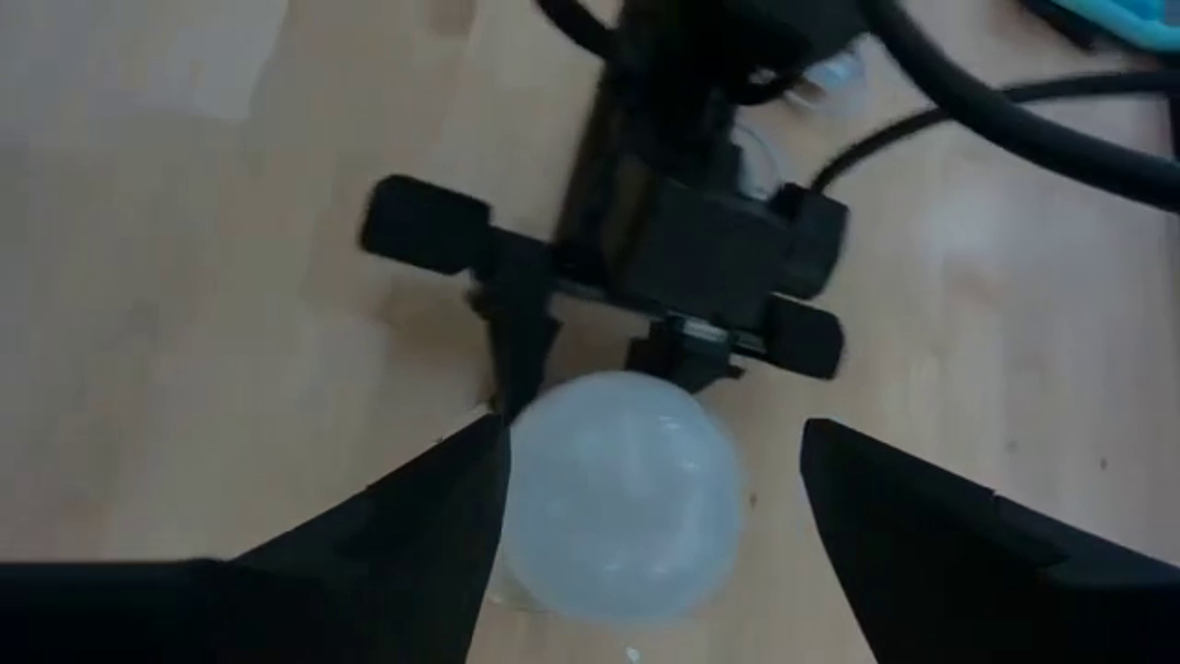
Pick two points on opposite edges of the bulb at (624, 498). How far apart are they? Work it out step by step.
Real span ~ 6.7 cm
Opposite edges: (614, 622), (636, 374)
Span in pixels = sqrt((636 - 614)**2 + (622 - 374)**2) = 249 px
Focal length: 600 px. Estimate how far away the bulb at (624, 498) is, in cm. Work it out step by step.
Depth = focal length * real span / span in pixels = 600 * 6.7 / 249 = 16.1 cm
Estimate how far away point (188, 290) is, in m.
0.26
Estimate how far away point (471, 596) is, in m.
0.09
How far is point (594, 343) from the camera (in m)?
0.30
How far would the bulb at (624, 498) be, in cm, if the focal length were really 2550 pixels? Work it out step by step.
Depth = focal length * real span / span in pixels = 2550 * 6.7 / 249 = 68.6 cm
